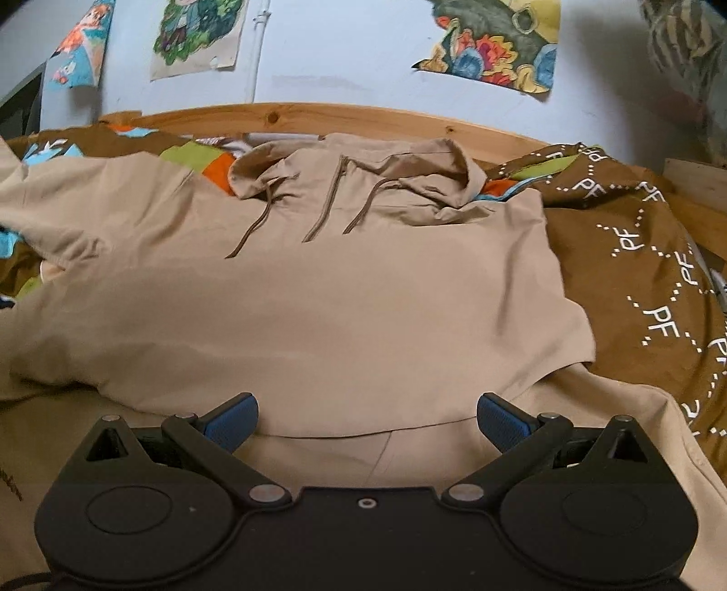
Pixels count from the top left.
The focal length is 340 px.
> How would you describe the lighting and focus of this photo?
Evenly lit and mostly sharp.
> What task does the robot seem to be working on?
It seems to be handling or folding a piece of clothing that is laid out in front of it.
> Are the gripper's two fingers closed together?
No, the two fingers are spread apart with a wide gap between them.
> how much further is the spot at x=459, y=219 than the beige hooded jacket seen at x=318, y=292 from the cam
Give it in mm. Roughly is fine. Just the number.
78
